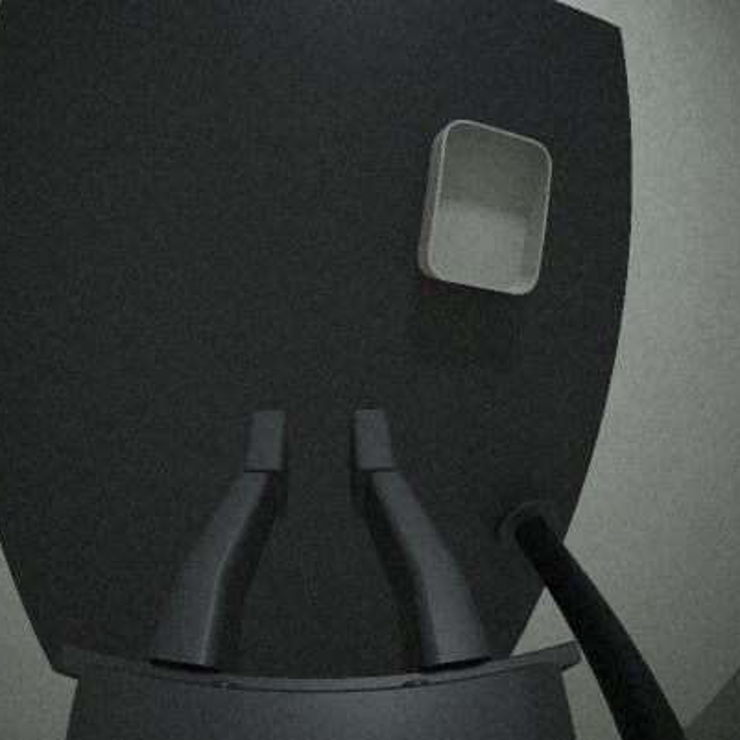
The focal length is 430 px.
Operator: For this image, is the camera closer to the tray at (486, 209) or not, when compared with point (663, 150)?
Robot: Yep.
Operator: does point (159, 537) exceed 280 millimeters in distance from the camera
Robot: Yep.
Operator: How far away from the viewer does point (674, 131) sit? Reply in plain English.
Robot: I'd say 1136 millimeters.
